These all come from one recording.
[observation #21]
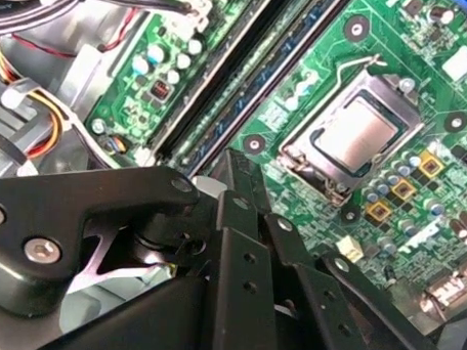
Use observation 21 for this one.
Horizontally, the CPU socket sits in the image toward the right.
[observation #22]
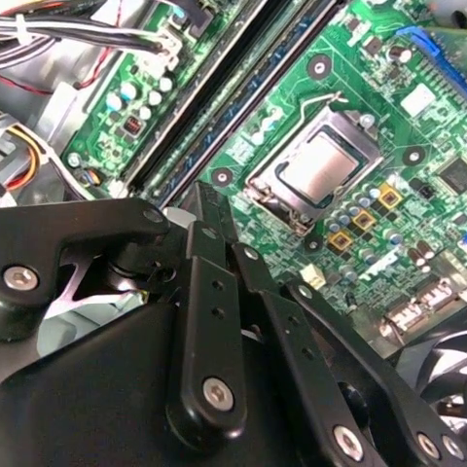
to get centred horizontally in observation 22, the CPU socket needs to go left.
